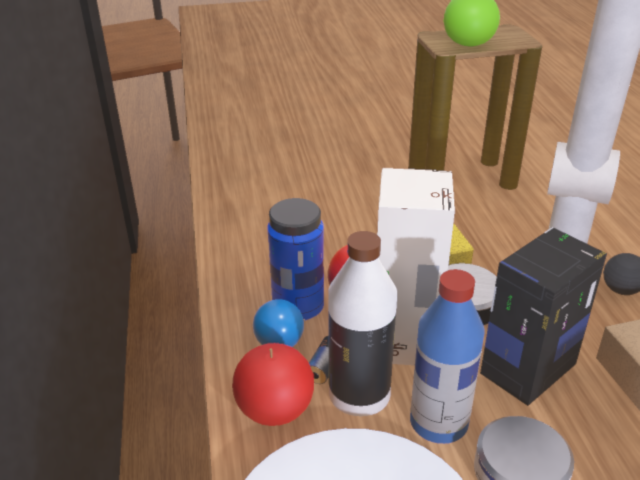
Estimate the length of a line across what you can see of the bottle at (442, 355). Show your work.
True span ≈ 5.7 cm
Opposite edges: (416, 352), (479, 360)
Span in the image = √((479 - 416)² + (360 - 352)²) = 64 px
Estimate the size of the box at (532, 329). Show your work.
True span ≈ 17.6 cm
Opposite edges: (514, 396), (560, 231)
Span in the image = √((560 - 514)² + (396 - 231)²) = 171 px
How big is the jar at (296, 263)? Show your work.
True span ≈ 12.9 cm
Opposite edges: (293, 198), (299, 310)
Span in the image = √((299 - 293)² + (310 - 198)²) = 112 px
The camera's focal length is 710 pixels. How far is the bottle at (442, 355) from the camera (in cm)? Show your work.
Depth = focal length × true span / span in the image = 710 × 5.7 / 64 = 63.2 cm
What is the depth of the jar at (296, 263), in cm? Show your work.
Depth = focal length × true span / span in the image = 710 × 12.9 / 112 = 81.8 cm
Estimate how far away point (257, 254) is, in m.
0.940
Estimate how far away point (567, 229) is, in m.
0.834
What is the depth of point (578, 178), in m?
0.787
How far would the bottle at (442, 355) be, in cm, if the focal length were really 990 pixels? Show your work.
Depth = focal length × true span / span in the image = 990 × 5.7 / 64 = 88.2 cm
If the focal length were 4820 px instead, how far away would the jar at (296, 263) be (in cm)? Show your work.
Depth = focal length × true span / span in the image = 4820 × 12.9 / 112 = 555.2 cm
